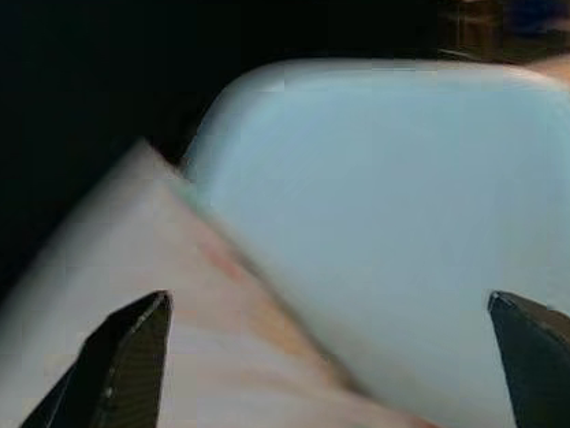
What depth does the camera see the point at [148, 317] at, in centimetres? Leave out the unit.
9.5
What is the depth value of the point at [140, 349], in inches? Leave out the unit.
3.5
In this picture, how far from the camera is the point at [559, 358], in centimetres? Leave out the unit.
8.3
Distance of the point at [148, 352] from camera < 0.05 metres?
no
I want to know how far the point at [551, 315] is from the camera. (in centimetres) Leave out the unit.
9.6
